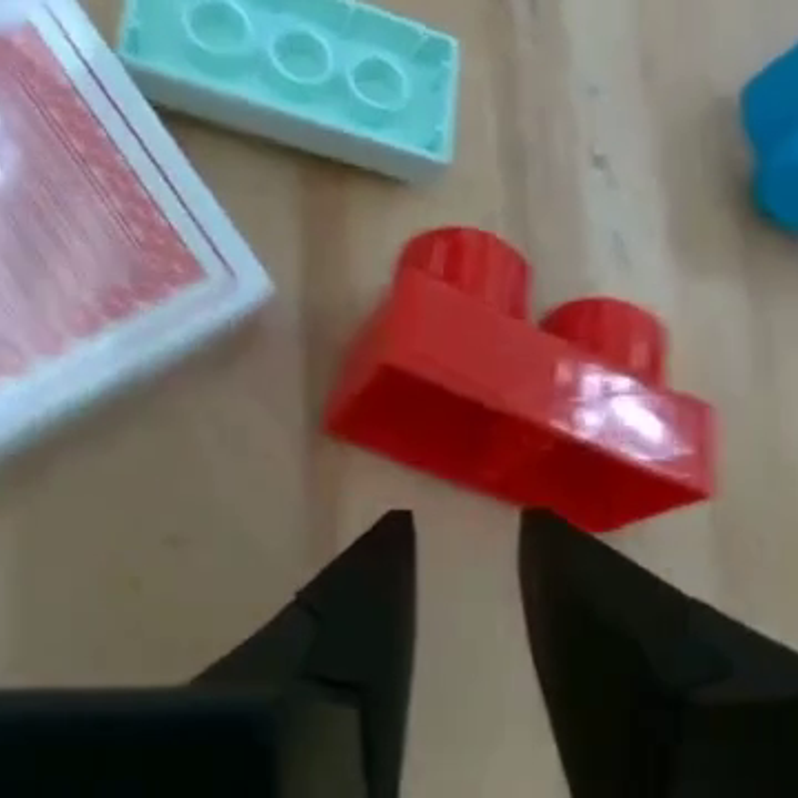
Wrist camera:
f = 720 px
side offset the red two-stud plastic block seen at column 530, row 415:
Right by 1 cm.
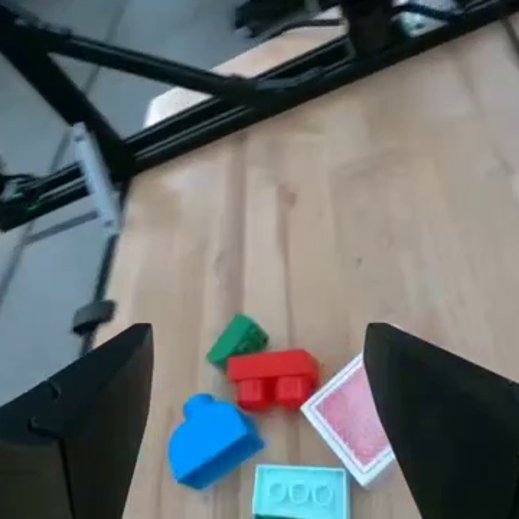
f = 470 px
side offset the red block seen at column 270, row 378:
Right by 3 cm.
